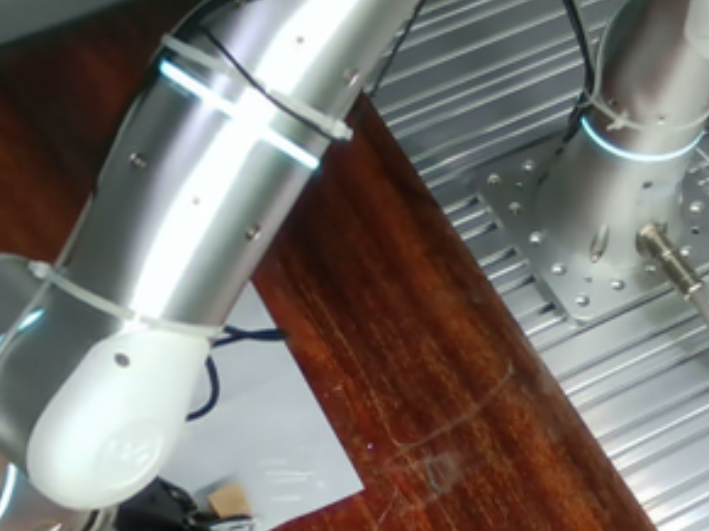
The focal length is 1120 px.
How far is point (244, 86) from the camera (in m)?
0.584
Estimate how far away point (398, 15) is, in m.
0.606
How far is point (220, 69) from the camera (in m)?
0.584
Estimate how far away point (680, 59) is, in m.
0.969
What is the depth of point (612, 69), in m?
1.019
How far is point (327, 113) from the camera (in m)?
0.606
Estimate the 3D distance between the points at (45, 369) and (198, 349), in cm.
8.5
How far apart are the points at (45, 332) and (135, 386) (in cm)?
6.2
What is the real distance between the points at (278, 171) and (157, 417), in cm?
15.3
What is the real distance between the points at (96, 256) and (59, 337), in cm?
4.9
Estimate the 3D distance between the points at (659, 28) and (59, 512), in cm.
63.5
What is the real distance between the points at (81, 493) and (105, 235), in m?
0.144
